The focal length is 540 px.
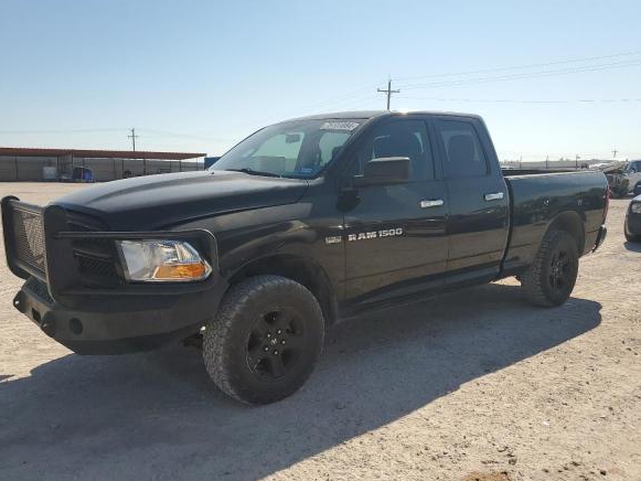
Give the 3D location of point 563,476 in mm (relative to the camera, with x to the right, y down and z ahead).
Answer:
(1183, 1148, 2618)

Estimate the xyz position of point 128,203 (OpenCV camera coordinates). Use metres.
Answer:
(-1.10, -0.21, 3.09)

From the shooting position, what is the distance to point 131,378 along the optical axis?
3.79m

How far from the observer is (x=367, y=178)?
12.0 ft

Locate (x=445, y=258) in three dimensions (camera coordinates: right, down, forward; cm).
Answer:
(102, 15, 443)

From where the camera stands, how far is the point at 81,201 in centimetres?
323

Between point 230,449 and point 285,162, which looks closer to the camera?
point 230,449

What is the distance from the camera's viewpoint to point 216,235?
3.03 metres

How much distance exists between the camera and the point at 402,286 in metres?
4.15

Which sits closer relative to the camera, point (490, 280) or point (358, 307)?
point (358, 307)

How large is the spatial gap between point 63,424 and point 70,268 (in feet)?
3.24

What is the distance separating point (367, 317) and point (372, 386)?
5.55ft

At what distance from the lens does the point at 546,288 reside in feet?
18.2

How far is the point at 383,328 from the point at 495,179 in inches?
67.4

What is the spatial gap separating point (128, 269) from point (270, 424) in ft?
3.94

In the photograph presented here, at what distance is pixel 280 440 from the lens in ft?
9.67

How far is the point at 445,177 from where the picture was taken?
4.49 meters

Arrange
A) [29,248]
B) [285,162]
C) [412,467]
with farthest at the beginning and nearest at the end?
[285,162] > [29,248] > [412,467]

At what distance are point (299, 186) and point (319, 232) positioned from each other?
1.08 feet

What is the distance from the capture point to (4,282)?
6.54 meters

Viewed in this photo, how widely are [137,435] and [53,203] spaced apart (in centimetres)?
147

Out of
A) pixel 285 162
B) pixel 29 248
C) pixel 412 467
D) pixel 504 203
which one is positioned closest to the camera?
pixel 412 467
